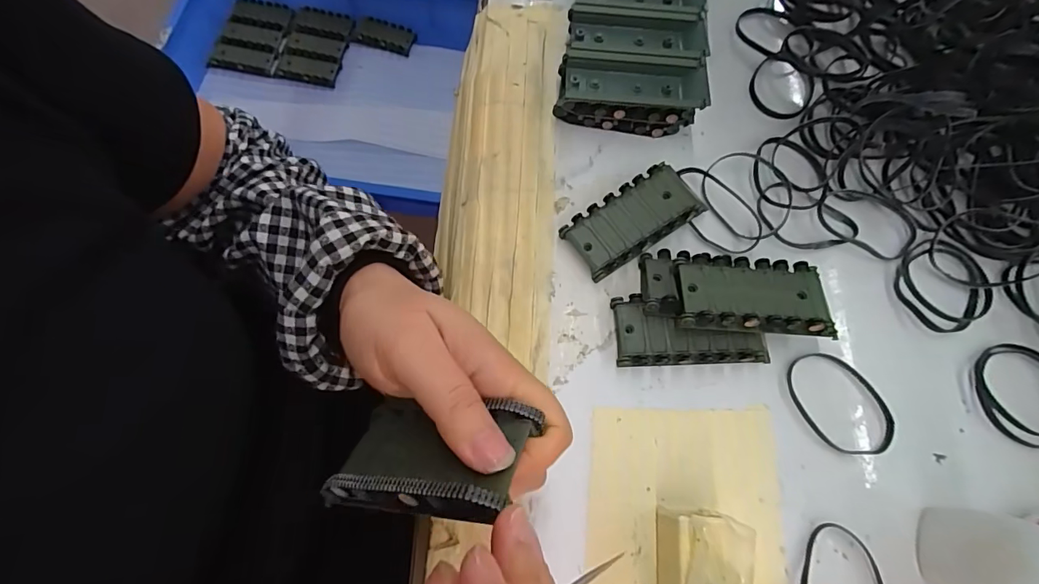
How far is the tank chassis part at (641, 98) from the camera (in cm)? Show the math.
Endpoints: (560, 88), (710, 101)
Physical size: about 10.9 cm
Size in pixels = sqrt((710 - 560)^2 + (101 - 88)^2) = 151 px
Focal length: about 460 px
Depth = focal length * physical size / size in pixels = 460 * 10.9 / 151 = 33.2 cm
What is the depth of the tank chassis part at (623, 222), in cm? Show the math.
Endpoints: (579, 254), (686, 183)
Physical size: about 8.5 cm
Size in pixels = sqrt((686 - 579)^2 + (254 - 183)^2) = 128 px
Depth = focal length * physical size / size in pixels = 460 * 8.5 / 128 = 30.5 cm
